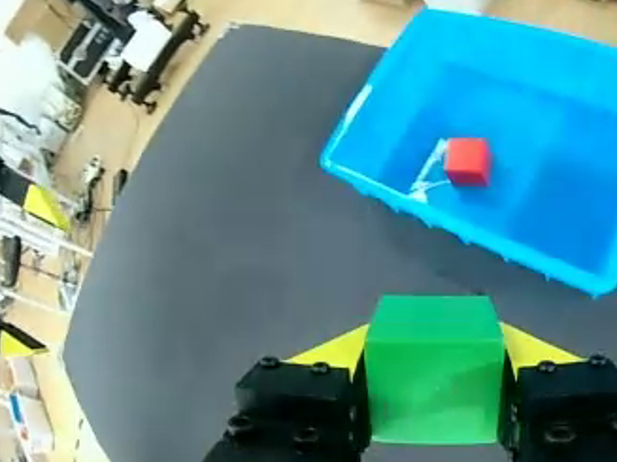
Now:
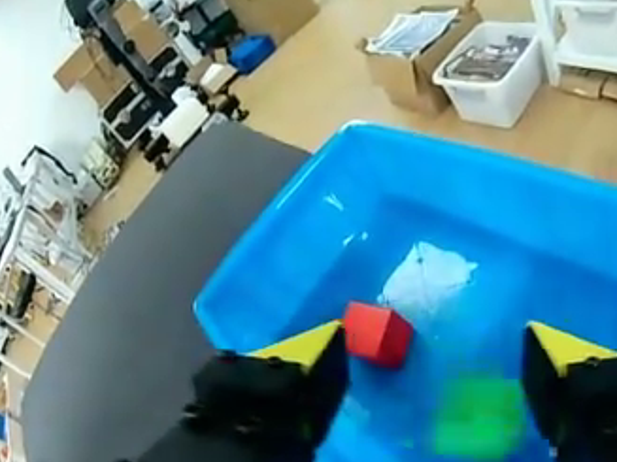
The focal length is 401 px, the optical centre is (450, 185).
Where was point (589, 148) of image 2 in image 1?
hidden
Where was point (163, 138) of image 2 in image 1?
[125, 66]
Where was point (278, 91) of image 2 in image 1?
[238, 0]
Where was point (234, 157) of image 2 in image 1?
[270, 54]
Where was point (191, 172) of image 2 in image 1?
[221, 76]
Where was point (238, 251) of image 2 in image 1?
[347, 114]
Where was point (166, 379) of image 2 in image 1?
[253, 256]
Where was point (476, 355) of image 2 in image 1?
[538, 170]
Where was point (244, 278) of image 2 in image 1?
[351, 136]
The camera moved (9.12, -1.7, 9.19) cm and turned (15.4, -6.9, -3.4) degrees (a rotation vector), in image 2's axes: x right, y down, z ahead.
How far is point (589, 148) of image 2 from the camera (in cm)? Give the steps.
Match in image 1: hidden, so can't triangulate
Depth by eye ~ 123.1 cm
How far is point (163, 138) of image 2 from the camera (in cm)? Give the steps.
Match in image 1: (125, 66)
Lens distortion: too large to triangulate
Depth by eye ~ 230.0 cm
